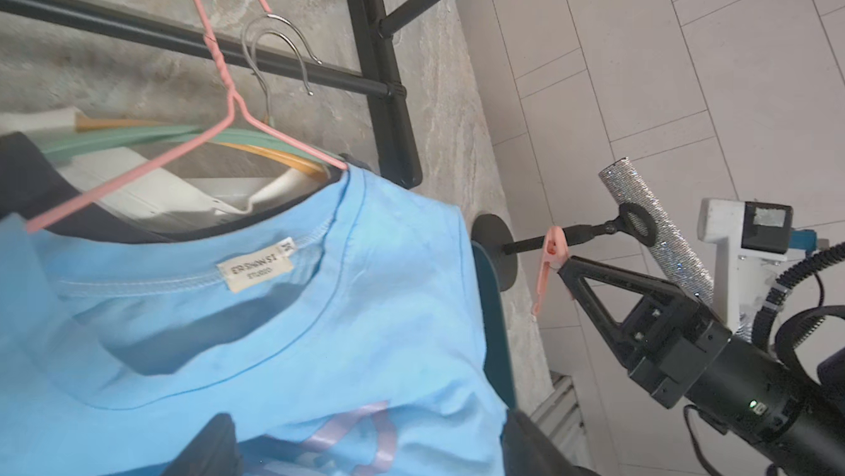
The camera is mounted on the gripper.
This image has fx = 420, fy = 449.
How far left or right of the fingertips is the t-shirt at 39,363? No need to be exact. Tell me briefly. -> 11 cm to the left, approximately.
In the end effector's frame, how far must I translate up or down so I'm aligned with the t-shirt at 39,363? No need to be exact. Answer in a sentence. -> The gripper should go 3 cm down.
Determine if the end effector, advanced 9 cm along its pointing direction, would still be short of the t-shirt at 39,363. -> no
